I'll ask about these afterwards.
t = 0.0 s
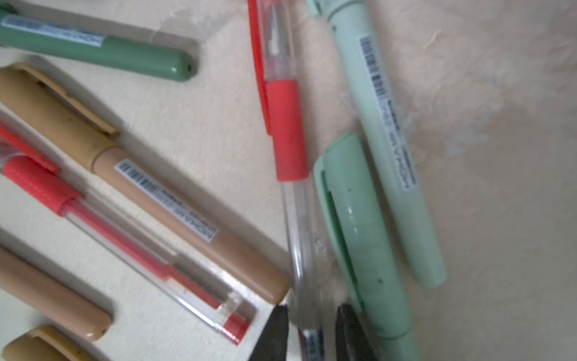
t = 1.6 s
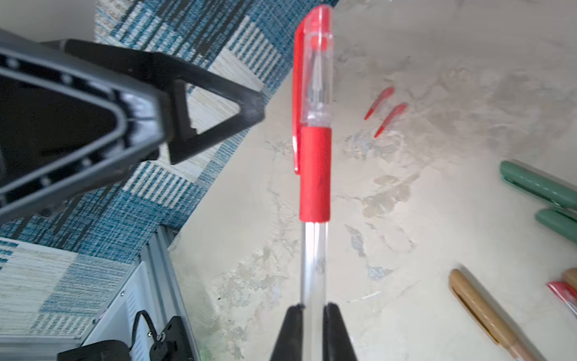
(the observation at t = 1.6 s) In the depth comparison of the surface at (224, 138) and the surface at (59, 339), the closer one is the surface at (224, 138).
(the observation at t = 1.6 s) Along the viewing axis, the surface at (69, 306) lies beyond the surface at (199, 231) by 88mm.
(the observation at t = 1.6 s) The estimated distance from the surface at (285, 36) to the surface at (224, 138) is 483mm.
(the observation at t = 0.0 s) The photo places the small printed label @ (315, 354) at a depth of 97mm.
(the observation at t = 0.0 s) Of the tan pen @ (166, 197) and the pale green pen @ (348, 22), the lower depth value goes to the pale green pen.
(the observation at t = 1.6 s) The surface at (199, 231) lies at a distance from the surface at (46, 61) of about 460mm.
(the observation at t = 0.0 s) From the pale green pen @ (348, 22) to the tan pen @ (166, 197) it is 82mm.
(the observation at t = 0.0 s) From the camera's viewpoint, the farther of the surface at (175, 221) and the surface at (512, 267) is the surface at (175, 221).
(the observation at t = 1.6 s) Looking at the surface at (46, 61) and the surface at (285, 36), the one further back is the surface at (285, 36).
